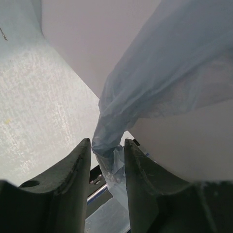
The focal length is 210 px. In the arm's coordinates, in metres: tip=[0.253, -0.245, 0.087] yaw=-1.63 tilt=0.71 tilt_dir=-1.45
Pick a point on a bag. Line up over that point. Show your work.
Bag: at (108, 141)
Where the gripper would land: (52, 91)
Error right in the image ~ -0.008 m, ignoring height (the point only appears right of the landing spot because of the viewpoint)
Error up in the image ~ 0.019 m, ignoring height (the point only appears below the landing spot because of the viewpoint)
Image right, in the arm's axes = (cos(yaw), sin(yaw)) = (cos(-1.63), sin(-1.63)) = (-0.059, -0.998)
Image up, in the arm's axes = (-sin(yaw), cos(yaw)) = (0.998, -0.059)
Move = error right * image right + error up * image up = -0.008 * (-0.059, -0.998) + 0.019 * (0.998, -0.059) = (0.019, 0.007) m
Goal = tip + move = (0.253, -0.245) + (0.019, 0.007) = (0.272, -0.238) m
Length of the move = sqrt(0.019**2 + 0.007**2) = 0.02025 m
Lined up to begin with (within 0.02 m)? 0.02025 >= 0.02, so no
